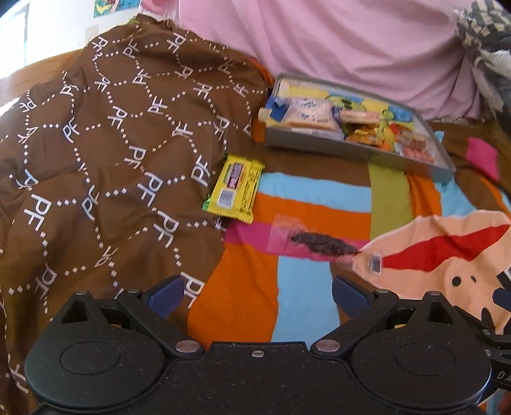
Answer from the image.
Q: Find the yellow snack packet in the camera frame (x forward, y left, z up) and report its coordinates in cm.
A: (28.4, 2.8, 3.8)
